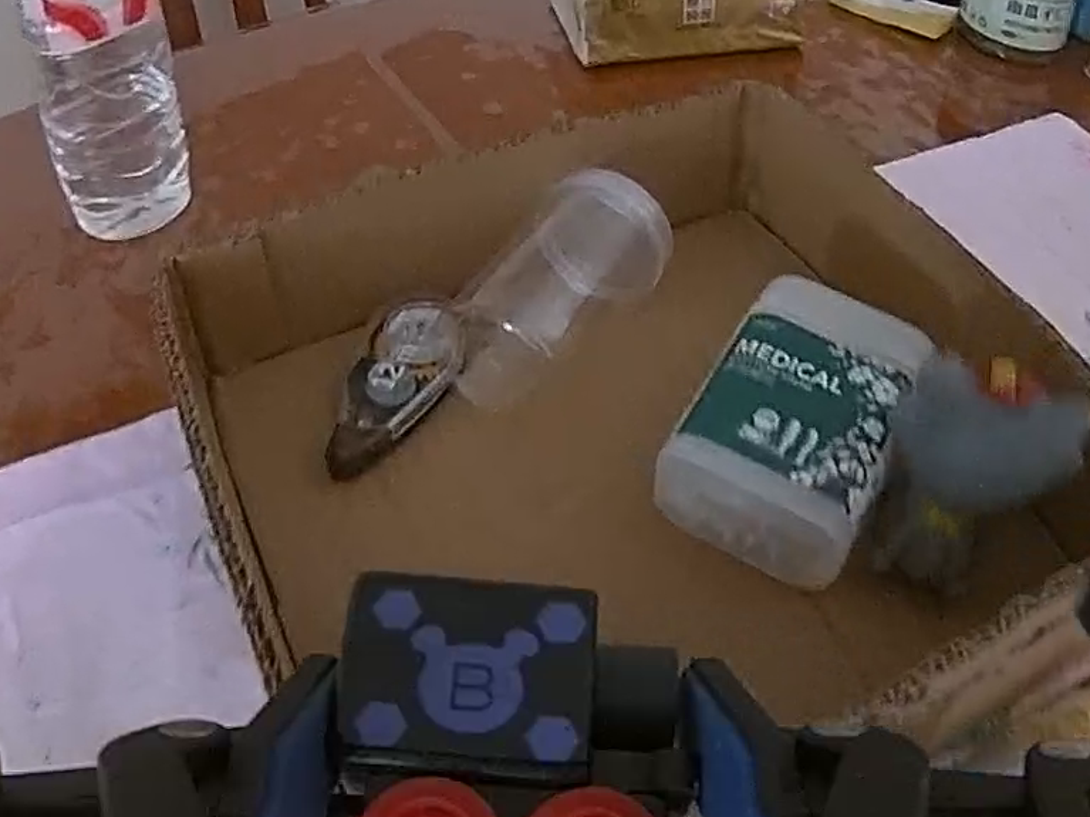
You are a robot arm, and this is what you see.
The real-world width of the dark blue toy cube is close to 33 mm.
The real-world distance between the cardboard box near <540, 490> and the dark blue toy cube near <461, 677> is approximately 215 mm.
